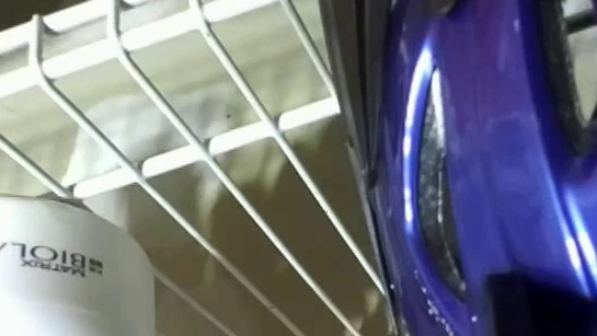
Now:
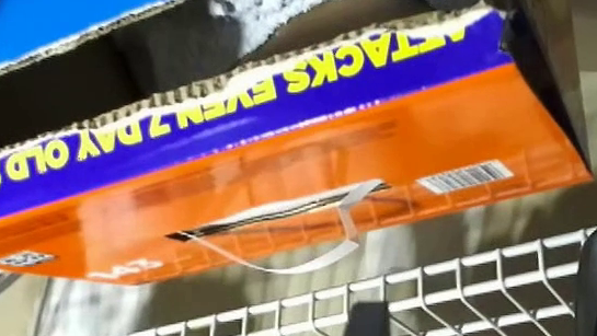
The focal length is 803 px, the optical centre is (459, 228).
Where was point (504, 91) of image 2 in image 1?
out of view
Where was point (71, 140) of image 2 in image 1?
out of view
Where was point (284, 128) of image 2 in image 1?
out of view
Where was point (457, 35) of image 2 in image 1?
out of view
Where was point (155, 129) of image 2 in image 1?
out of view
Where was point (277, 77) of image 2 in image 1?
out of view
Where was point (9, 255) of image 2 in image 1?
out of view
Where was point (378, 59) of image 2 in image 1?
out of view
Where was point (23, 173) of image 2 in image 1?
out of view
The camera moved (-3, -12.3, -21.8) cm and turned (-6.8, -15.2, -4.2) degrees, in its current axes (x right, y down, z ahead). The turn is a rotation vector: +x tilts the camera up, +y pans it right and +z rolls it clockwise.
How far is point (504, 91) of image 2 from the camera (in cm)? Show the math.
In image 1: out of view, so can't triangulate
Depth by eye ≈ 28.6 cm
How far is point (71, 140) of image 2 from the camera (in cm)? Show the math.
In image 1: out of view, so can't triangulate
Depth by eye ≈ 32.3 cm
